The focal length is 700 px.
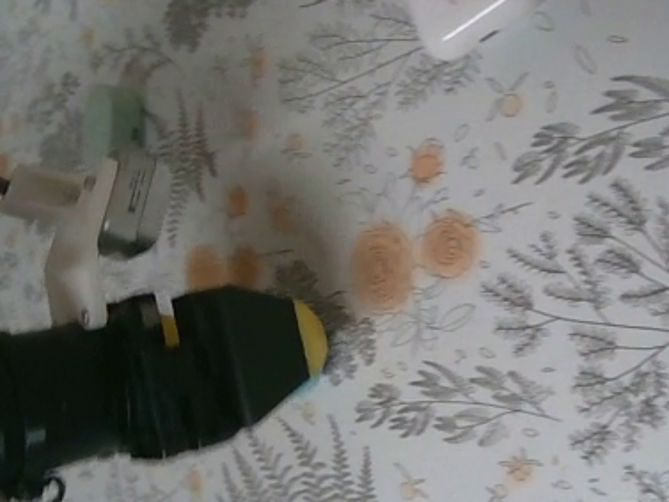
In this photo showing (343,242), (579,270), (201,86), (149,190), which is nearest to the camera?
(579,270)

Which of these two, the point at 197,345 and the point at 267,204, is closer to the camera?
the point at 197,345

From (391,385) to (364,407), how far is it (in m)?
0.022

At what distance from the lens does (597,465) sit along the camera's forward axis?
248 millimetres

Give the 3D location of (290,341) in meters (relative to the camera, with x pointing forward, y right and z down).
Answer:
(0.300, -0.018, 0.039)

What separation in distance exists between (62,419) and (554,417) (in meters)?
0.184

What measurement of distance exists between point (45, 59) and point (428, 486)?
477 millimetres

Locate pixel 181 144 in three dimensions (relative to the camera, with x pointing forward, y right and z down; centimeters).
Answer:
(44.9, -9.4, -6.6)

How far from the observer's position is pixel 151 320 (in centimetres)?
27.2

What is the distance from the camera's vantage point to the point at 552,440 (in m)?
0.261

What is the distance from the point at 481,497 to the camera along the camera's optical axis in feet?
0.938

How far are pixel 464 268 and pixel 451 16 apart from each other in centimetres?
10.2

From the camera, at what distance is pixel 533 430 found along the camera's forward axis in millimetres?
267

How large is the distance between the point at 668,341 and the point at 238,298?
6.55 inches

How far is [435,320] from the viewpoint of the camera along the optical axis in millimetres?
303

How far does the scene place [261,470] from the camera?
39.6 cm

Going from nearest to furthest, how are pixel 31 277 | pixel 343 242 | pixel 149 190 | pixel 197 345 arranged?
pixel 197 345 → pixel 149 190 → pixel 343 242 → pixel 31 277

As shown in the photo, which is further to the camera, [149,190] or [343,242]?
[343,242]

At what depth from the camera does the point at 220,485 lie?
424 mm

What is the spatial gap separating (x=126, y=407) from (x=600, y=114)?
208 millimetres

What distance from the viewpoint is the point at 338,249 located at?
1.140 ft

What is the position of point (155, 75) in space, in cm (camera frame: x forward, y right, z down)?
(47.2, -11.6, -11.4)

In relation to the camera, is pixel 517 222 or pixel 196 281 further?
pixel 196 281
